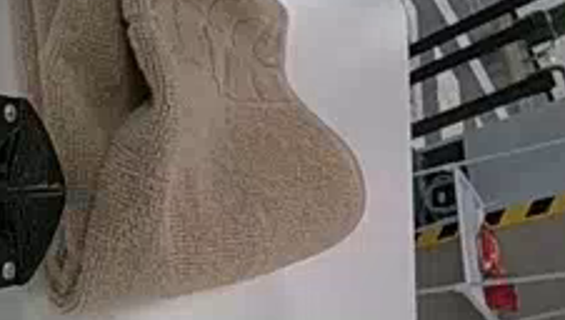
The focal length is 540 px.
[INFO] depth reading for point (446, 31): 2.04 metres.
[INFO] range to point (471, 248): 1.96 metres.
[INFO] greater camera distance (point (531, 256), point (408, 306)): Point (531, 256).
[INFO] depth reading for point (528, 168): 2.35 metres.
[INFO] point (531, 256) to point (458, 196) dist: 0.40 metres.
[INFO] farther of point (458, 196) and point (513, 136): Point (513, 136).
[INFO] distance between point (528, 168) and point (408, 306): 2.07 metres.
